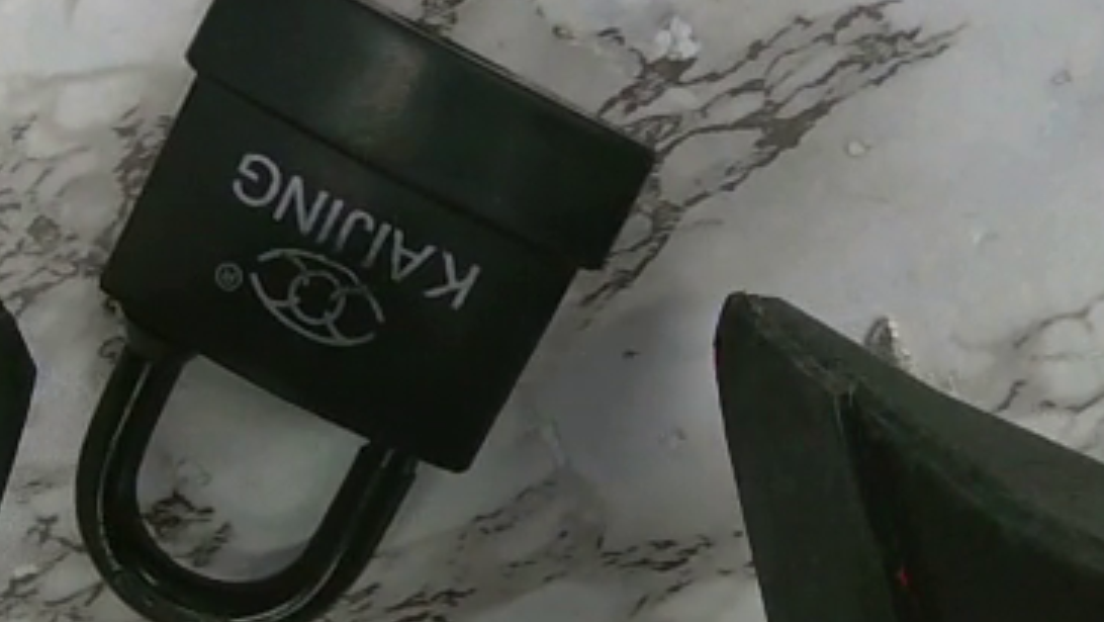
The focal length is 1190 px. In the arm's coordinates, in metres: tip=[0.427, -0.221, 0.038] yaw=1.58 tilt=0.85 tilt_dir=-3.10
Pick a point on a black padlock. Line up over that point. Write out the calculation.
Black padlock: pixel (365, 223)
Spot straight below the gripper: (369, 324)
Offset right in the picture ≈ 0.000 m
Offset up in the picture ≈ 0.013 m
Picture right, in the arm's axes = (cos(yaw), sin(yaw)) = (cos(1.58), sin(1.58)) = (-0.009, 1.000)
Picture up, in the arm's axes = (-sin(yaw), cos(yaw)) = (-1.000, -0.009)
Move = offset right * picture right + offset up * picture up = 0.000 * (-0.009, 1.000) + 0.013 * (-1.000, -0.009) = (-0.013, 0.000) m
New position = tip + move = (0.427, -0.221) + (-0.013, 0.000) = (0.414, -0.221) m
Length of the move = sqrt((-0.013)^2 + 0.000^2) = 0.013 m
Lined up already (within 0.02 m)? 0.013 < 0.02, so yes
